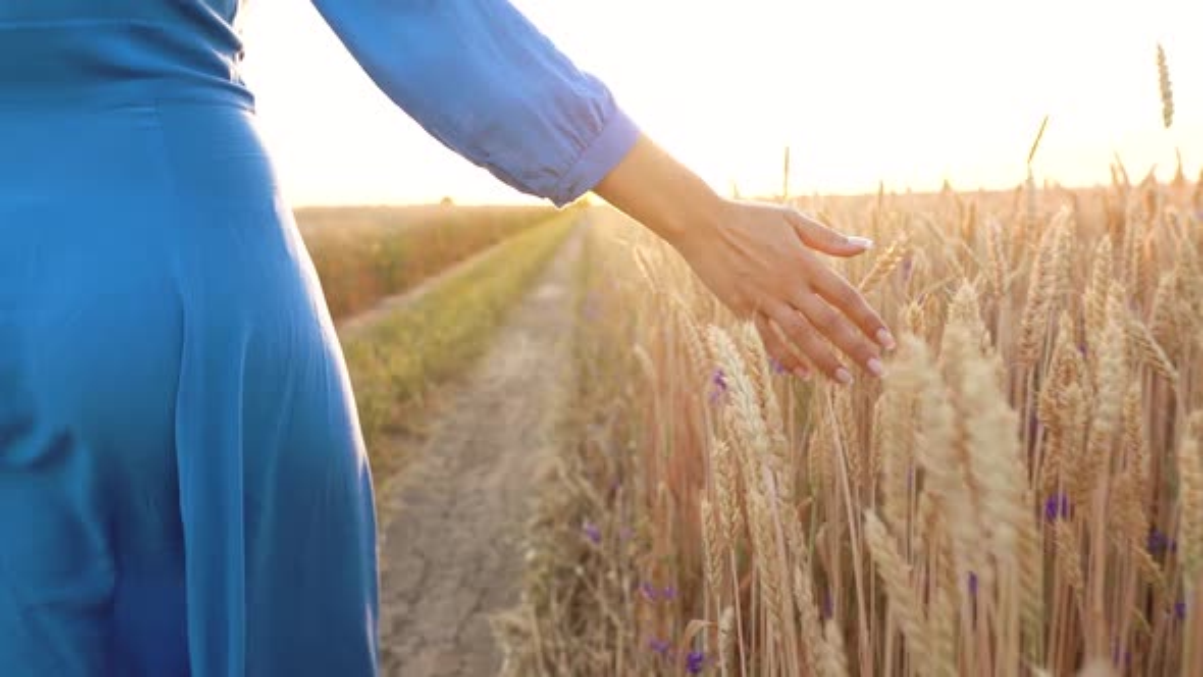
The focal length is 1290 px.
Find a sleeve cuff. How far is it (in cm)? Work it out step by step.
Pixel: (598, 158)
Endpoints: (555, 204), (631, 119)
Size in the image = √((631 − 555)² + (204 − 119)²) = 114 px
True size ≈ 8.3 cm
Depth = focal length × true size / size in the image = 1290 × 8.3 / 114 = 93.9 cm
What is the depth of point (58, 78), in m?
0.819
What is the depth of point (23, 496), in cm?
82.1
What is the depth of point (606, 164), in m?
0.942
